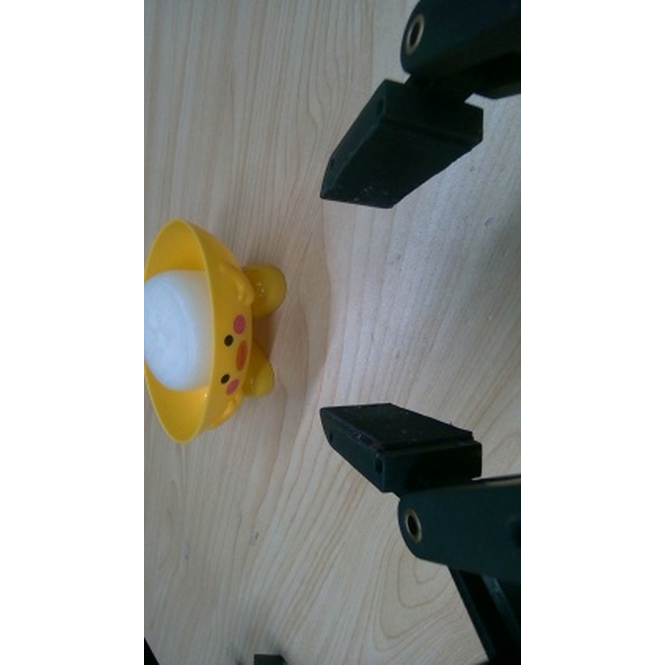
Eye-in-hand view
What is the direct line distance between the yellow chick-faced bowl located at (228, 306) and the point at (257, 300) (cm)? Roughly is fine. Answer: Approximately 3 centimetres
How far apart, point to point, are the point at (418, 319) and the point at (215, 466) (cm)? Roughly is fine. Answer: Approximately 22 centimetres
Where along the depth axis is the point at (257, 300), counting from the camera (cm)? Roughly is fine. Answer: Approximately 20 centimetres
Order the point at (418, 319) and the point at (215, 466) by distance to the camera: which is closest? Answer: The point at (418, 319)
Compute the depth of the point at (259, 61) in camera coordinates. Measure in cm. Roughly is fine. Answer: Approximately 20 centimetres
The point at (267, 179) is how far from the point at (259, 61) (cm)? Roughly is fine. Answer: Approximately 7 centimetres
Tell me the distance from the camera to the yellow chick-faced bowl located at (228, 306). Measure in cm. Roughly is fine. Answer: Approximately 17 centimetres
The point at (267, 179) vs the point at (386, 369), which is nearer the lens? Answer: The point at (386, 369)
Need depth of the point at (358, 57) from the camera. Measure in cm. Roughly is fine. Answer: Approximately 16 centimetres
